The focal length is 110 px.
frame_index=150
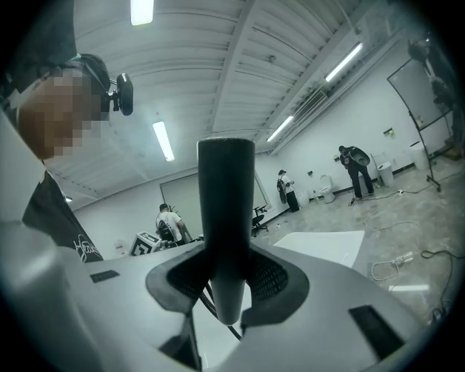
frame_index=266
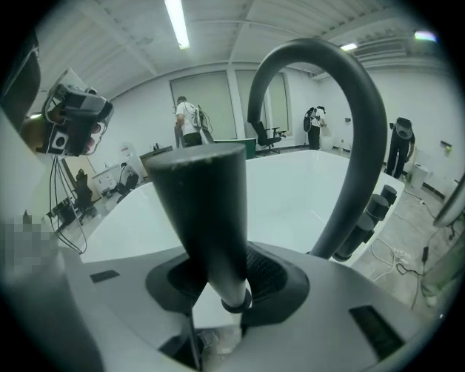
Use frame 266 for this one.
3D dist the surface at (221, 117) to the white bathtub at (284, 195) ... 2.71 meters
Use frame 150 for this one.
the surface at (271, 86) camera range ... 1.66 meters
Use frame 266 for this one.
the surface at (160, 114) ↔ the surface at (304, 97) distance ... 4.16 meters
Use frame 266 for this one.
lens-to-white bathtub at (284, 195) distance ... 0.81 meters
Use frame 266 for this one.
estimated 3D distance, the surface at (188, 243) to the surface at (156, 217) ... 0.76 meters
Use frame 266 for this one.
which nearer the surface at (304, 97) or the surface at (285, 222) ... the surface at (285, 222)
